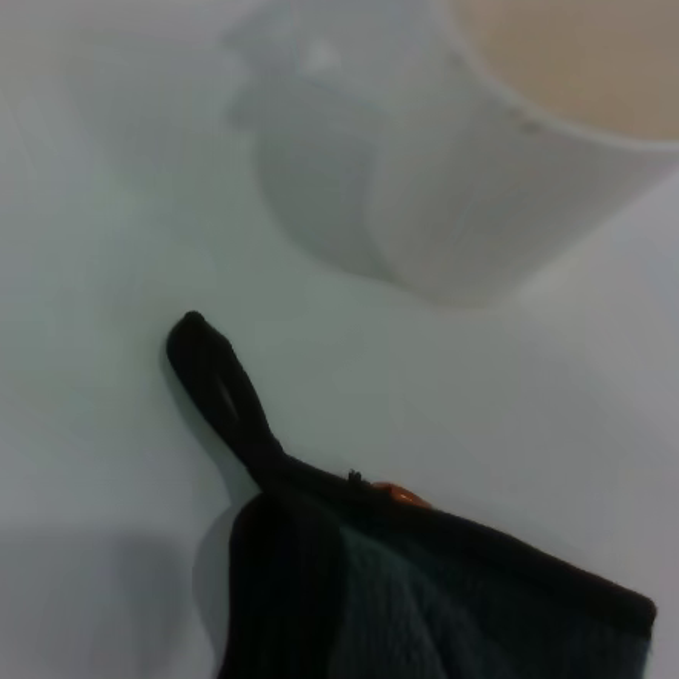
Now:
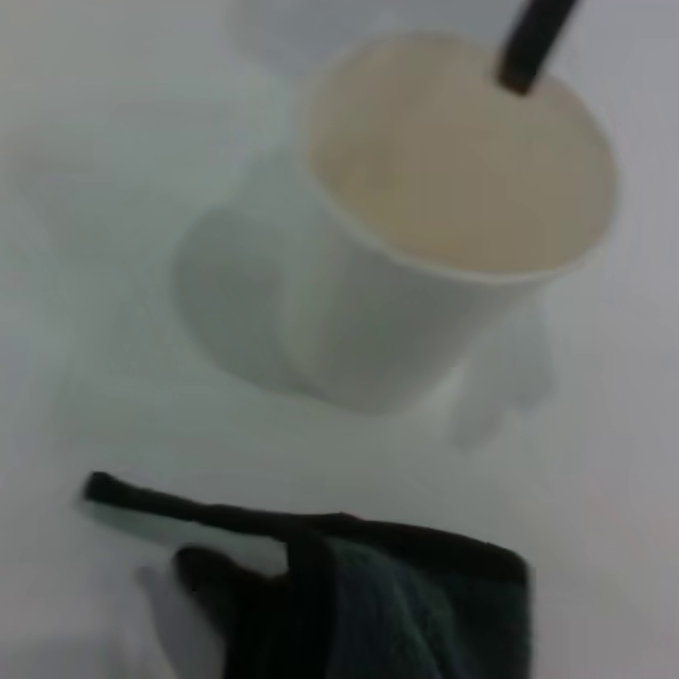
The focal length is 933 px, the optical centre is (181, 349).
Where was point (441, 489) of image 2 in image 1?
[529, 390]
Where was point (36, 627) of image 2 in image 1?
[95, 494]
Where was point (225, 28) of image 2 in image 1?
out of view
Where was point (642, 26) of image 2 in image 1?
out of view
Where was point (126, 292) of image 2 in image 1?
[206, 158]
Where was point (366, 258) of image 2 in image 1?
[497, 117]
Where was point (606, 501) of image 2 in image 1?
out of view
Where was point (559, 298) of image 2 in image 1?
[672, 200]
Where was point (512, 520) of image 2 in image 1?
[602, 428]
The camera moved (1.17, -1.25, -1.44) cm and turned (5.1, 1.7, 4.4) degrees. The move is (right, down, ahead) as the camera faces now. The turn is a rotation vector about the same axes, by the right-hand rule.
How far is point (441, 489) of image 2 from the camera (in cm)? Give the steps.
Same point in image 1: (529, 390)
Lens distortion: small
With the camera's turn undone = (529, 390) rotated by (-5.1, -1.7, -4.4) degrees = (505, 447)
Disparity in x = 505 − 441 = 64 px
Pixels from centre = 505 − 181 = 324 px
Depth = (focal length × move right − pixels from centre × move ahead) ÷ disparity = (933 × 1.17 − 324 × (-1.44)) ÷ 64 = (1091.61 − (-466.56)) ÷ 64 = 1558.17 ÷ 64 = 24.3 cm
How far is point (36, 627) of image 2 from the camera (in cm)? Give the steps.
Same point in image 1: (95, 494)
Lens distortion: small
With the camera's turn undone = (95, 494) rotated by (-5.1, -1.7, -4.4) degrees = (80, 588)
Disparity in x = 80 − 36 = 44 px
Pixels from centre = 80 − 181 = -101 px
Depth = (focal length × move right − pixels from centre × move ahead) ÷ disparity = (933 × 1.17 − (-101) × (-1.44)) ÷ 44 = (1091.61 − 145.44) ÷ 44 = 946.17 ÷ 44 = 21.5 cm
